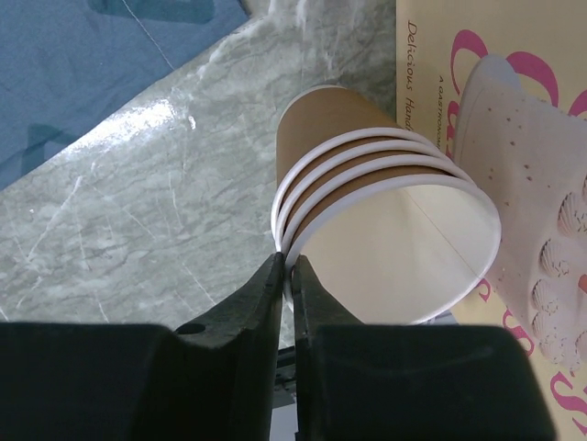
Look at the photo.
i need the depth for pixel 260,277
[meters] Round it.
0.12 meters

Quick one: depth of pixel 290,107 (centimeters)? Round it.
22 centimeters

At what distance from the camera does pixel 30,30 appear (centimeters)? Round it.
18 centimeters

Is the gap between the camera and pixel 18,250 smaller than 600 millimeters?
yes

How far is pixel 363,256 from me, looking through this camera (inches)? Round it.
7 inches

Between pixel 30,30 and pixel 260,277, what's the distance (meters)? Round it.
0.17 meters

